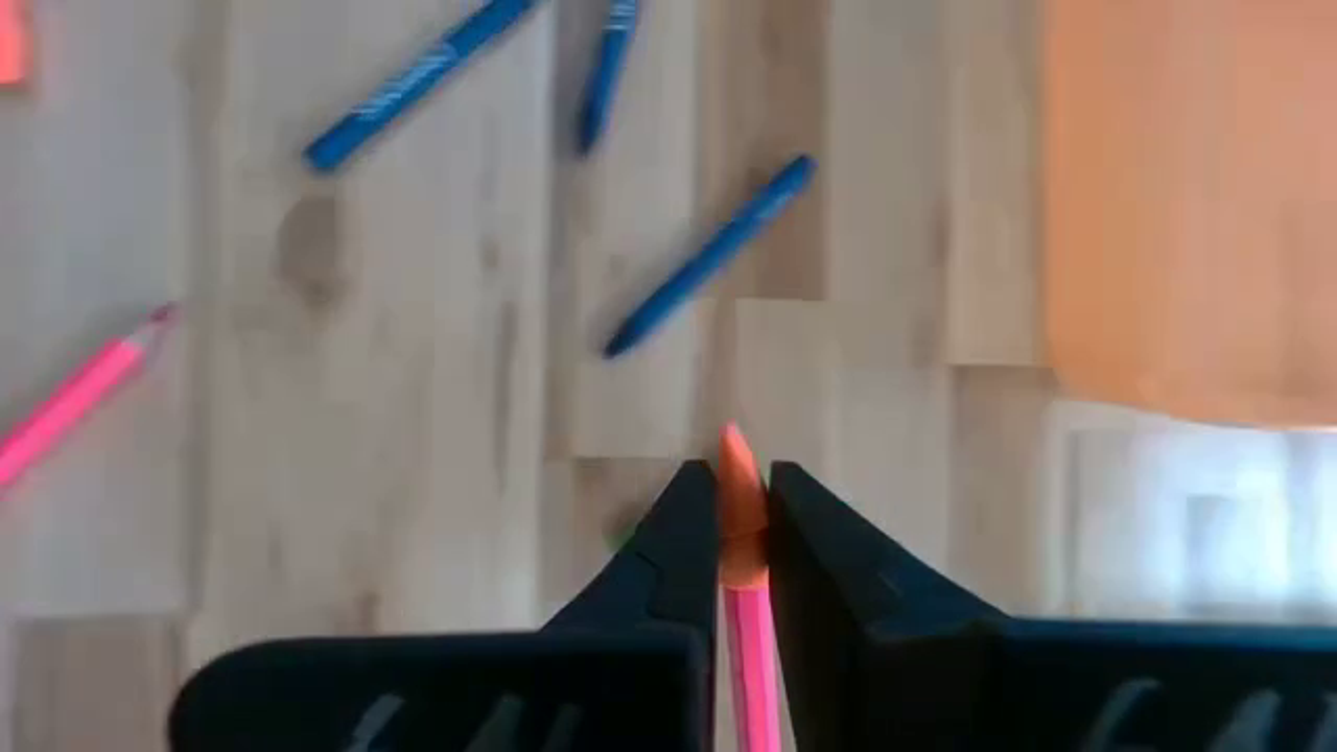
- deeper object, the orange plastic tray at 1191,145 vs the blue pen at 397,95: the orange plastic tray
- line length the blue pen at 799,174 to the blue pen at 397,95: 5 in
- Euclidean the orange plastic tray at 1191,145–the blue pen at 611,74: 8 in
